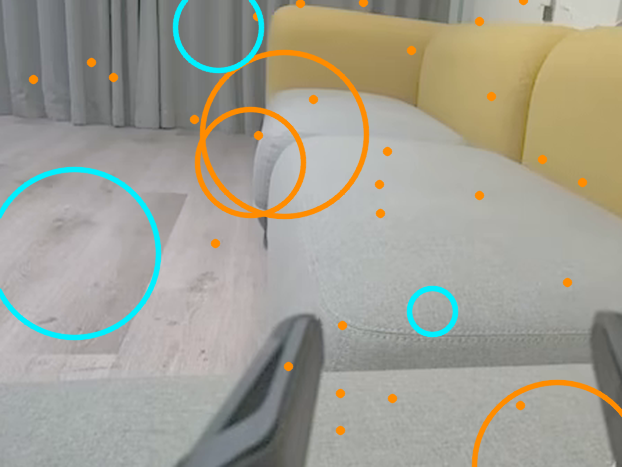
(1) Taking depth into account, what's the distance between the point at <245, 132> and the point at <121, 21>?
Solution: Around 2.5 ft.
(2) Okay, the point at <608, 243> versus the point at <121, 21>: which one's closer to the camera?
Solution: The point at <608, 243>.
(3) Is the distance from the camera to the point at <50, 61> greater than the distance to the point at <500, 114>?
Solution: Yes.
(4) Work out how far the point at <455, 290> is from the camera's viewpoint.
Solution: Around 2.2 ft.
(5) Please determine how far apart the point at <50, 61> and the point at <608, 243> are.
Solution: Around 10.7 ft.
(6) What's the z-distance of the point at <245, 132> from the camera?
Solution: Around 12.2 ft.
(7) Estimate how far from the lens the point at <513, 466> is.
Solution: Around 1.1 ft.
